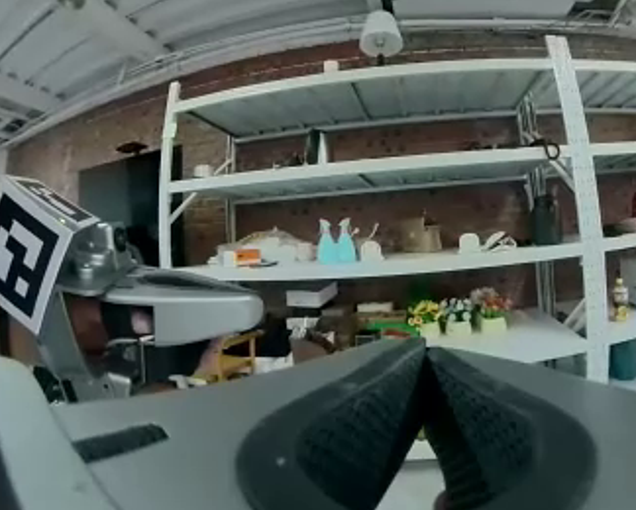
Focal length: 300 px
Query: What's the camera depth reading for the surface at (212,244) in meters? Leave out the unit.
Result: 2.20
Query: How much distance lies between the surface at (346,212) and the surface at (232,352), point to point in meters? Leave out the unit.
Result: 1.00
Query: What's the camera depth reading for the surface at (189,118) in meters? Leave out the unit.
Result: 2.27
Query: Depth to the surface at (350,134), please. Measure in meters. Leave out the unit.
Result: 1.80
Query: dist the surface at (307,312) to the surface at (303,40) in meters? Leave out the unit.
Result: 1.79
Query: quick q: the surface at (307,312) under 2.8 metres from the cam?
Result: Yes.
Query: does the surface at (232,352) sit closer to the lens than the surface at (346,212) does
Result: Yes.
